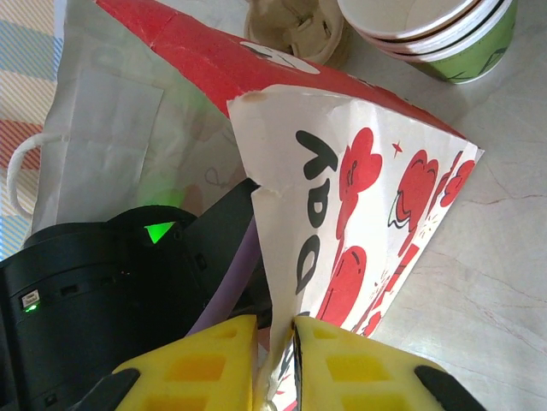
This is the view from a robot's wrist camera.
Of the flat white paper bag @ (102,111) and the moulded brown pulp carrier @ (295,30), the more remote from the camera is the moulded brown pulp carrier.
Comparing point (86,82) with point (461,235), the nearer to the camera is point (86,82).
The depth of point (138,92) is 172mm.
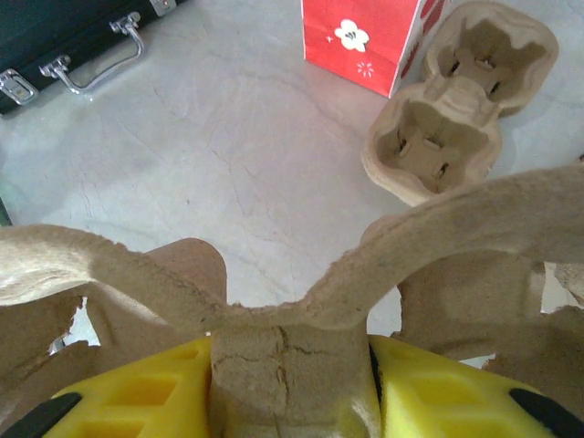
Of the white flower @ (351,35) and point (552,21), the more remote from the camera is point (552,21).
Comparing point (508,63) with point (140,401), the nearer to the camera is point (140,401).
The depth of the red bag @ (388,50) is 336mm.
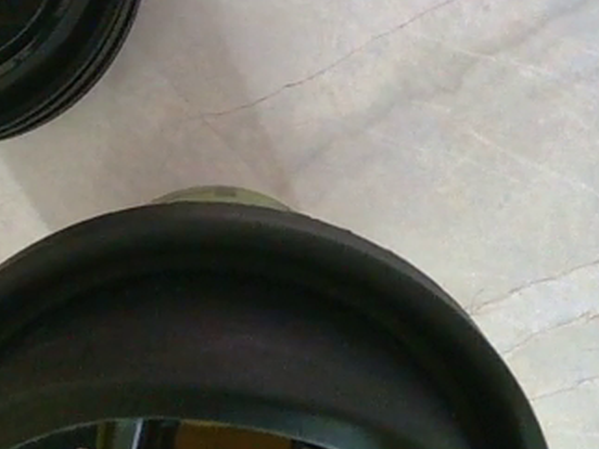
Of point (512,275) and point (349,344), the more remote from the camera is point (512,275).
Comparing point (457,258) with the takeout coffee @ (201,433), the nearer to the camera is the takeout coffee @ (201,433).
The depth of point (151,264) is 84mm.
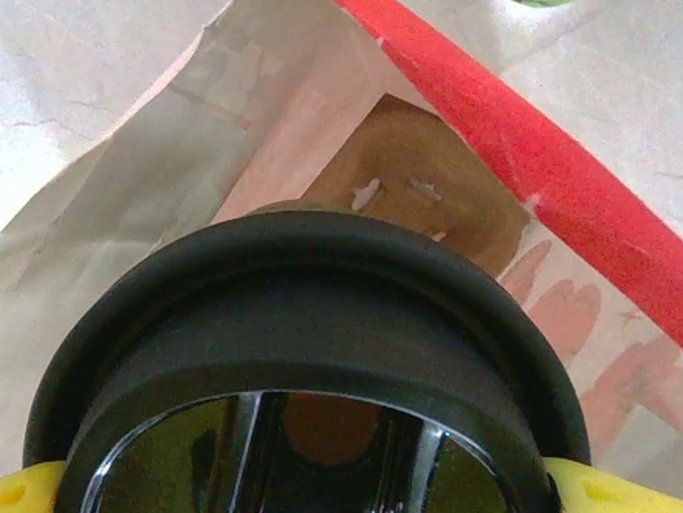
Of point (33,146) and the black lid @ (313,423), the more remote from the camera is point (33,146).
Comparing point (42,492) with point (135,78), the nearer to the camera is point (42,492).
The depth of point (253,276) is 85mm.
